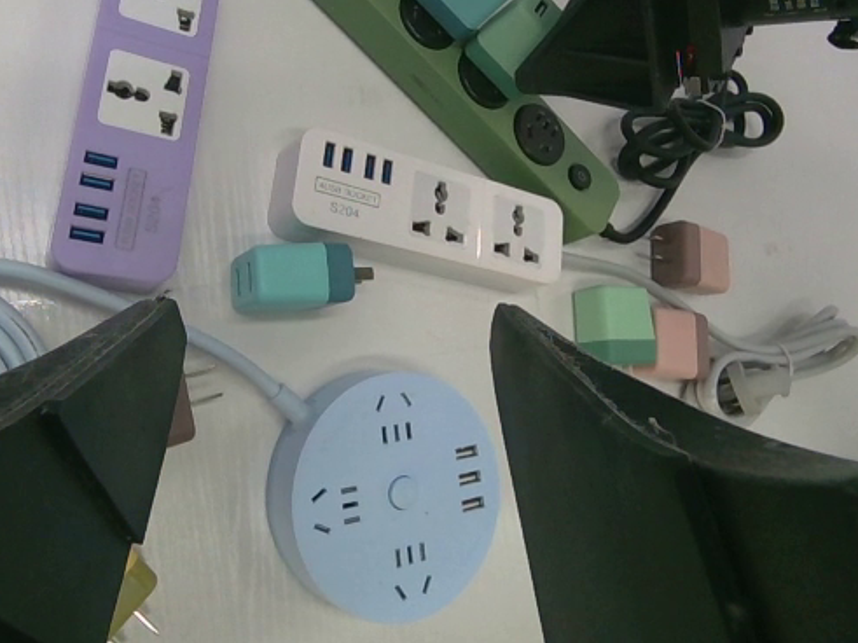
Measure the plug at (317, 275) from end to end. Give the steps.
True span ≈ 6.4 cm
Edges: (232, 280), (373, 272)
Span in the image = √((373 − 232)² + (280 − 272)²) = 141 px
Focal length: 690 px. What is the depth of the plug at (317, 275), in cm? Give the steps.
Depth = focal length × true span / span in the image = 690 × 6.4 / 141 = 31.3 cm
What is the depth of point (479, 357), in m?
0.37
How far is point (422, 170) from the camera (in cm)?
34.4
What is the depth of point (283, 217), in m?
0.32
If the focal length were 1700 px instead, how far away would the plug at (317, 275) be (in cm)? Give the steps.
Depth = focal length × true span / span in the image = 1700 × 6.4 / 141 = 77.2 cm
